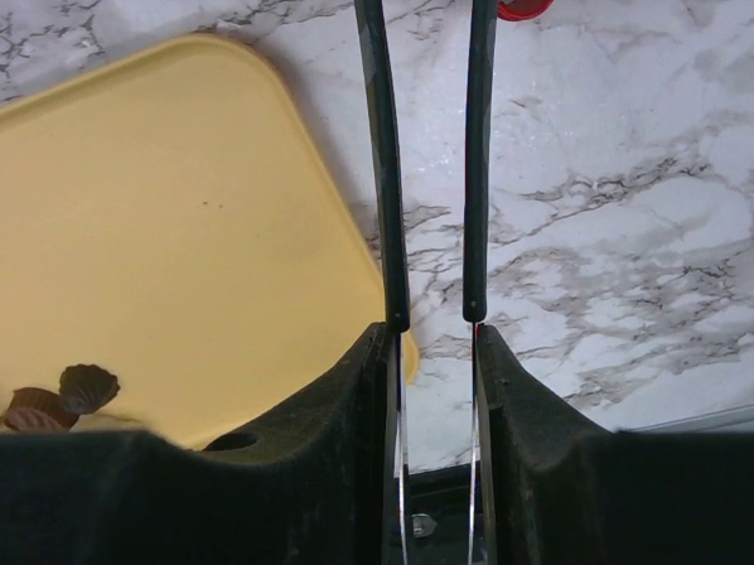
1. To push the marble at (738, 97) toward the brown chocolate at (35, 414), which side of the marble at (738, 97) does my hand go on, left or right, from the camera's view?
right
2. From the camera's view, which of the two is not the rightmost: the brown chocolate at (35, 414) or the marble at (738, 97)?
the brown chocolate
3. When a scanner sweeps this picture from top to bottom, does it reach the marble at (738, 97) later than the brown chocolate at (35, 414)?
no
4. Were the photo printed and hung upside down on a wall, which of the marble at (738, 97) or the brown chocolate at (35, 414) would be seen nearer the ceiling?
the brown chocolate
